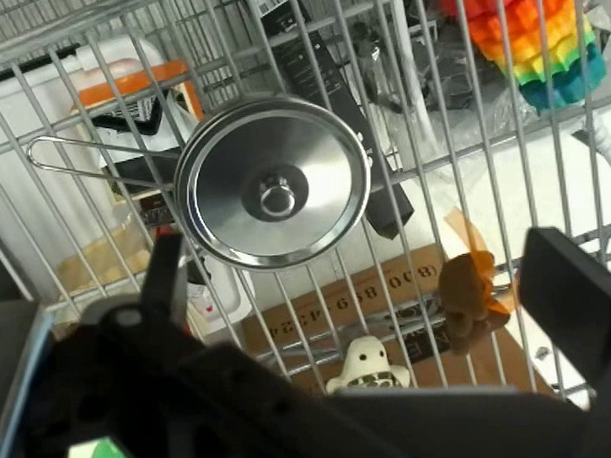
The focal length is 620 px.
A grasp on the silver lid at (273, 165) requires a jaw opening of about 3.8 in.
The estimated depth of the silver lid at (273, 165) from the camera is 12.1 in.
